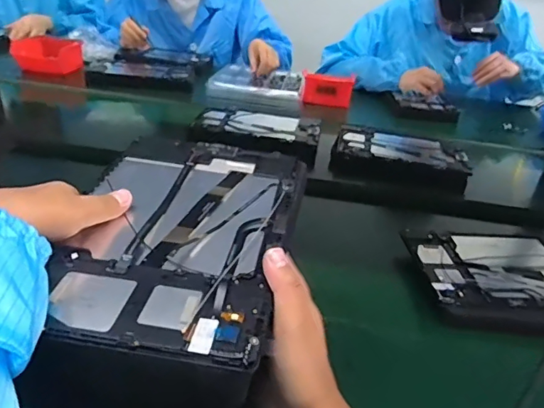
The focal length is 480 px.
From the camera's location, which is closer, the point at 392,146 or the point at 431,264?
the point at 431,264

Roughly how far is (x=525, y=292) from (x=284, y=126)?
549mm

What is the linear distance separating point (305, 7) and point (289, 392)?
2102 millimetres

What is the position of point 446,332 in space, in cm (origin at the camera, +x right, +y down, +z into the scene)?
(17.8, 13.1, 48.3)

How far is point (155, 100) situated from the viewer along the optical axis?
114.4cm

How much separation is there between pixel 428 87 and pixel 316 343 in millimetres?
1050

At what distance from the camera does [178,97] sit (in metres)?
1.129

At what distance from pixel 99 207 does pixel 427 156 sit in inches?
27.58

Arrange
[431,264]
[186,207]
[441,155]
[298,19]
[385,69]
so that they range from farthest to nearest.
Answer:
1. [298,19]
2. [385,69]
3. [441,155]
4. [431,264]
5. [186,207]

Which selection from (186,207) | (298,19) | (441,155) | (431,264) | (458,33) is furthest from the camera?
(298,19)

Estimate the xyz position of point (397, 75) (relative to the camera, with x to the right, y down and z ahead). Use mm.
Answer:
(323, -330, 1240)

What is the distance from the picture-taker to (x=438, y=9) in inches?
49.45

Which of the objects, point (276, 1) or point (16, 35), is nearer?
point (16, 35)

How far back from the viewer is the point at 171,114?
1.154 meters

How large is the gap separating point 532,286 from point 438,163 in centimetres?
35.6

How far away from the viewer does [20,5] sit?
1504mm

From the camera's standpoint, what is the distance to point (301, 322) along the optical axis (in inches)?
10.38

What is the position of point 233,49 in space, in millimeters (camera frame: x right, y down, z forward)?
(-115, -465, 1462)

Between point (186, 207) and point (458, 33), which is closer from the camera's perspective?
point (186, 207)

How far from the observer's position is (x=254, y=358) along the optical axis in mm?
230

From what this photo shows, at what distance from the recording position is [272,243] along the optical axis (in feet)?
1.035

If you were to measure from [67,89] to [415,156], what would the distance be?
0.805 meters

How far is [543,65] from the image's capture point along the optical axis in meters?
1.238
